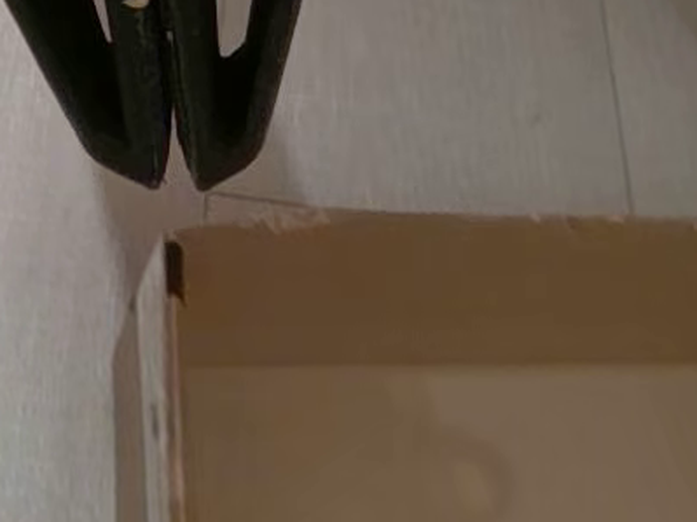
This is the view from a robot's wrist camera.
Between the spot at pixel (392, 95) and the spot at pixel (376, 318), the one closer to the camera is the spot at pixel (376, 318).
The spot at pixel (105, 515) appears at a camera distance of 17 in.
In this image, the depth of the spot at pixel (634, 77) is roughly 23 in.
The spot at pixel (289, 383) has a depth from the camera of 18 in.
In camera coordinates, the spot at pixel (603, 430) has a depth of 19 in.
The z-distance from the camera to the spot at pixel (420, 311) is 17 in.
